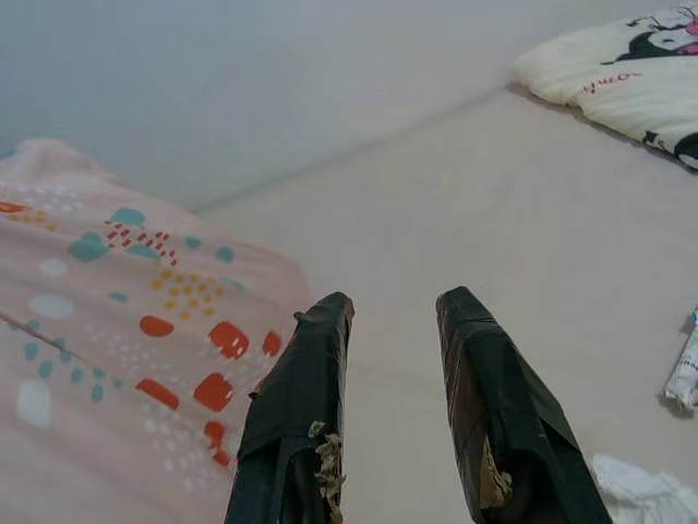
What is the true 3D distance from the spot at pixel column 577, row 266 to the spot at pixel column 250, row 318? 38.7 centimetres
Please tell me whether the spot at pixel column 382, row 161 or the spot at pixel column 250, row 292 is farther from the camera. The spot at pixel column 382, row 161
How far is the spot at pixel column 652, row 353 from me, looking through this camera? 41.1 centimetres
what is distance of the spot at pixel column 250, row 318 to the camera 35.5 centimetres
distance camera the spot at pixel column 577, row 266 51.9 centimetres
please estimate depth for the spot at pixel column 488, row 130 83.3 centimetres
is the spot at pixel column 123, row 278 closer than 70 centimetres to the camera Yes
